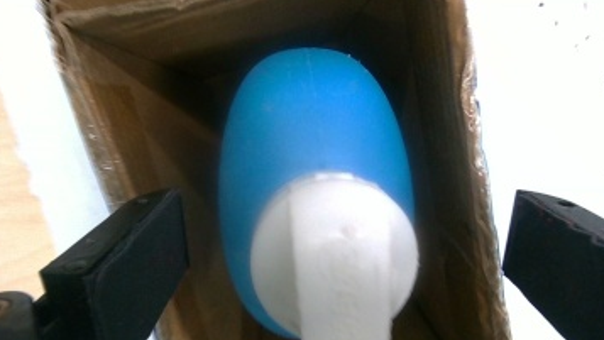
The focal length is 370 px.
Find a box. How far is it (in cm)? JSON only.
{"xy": [161, 38], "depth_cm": 11.4}
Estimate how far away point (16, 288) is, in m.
0.286
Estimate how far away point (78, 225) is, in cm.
26.8
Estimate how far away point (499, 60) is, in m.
0.256
